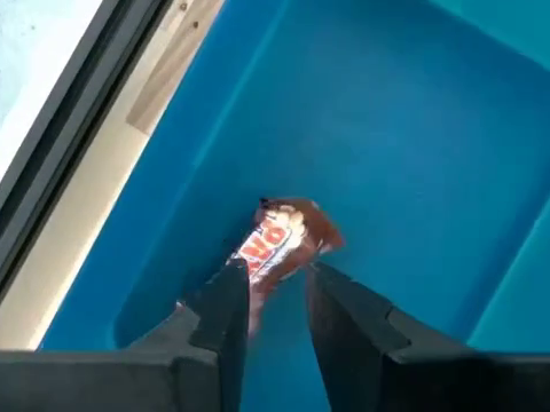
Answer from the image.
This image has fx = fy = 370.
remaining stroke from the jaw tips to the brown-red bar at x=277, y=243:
5.1 cm
